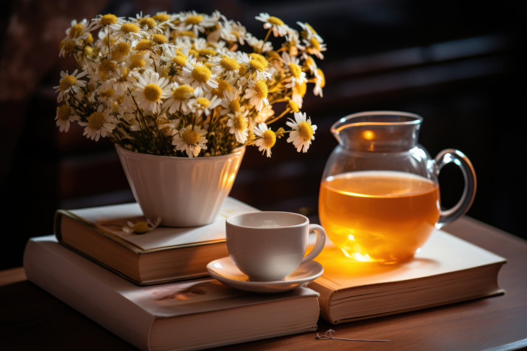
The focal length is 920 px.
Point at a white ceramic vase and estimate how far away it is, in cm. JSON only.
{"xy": [180, 185], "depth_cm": 101.8}
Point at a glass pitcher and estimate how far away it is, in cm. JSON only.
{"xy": [385, 188], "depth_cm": 104.7}
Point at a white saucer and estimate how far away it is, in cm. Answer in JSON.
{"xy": [243, 281], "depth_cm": 93.5}
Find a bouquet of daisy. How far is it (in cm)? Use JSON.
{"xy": [190, 84], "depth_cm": 94.6}
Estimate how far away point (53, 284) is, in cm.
105.7
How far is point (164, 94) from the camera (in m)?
0.929
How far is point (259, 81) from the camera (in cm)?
96.9
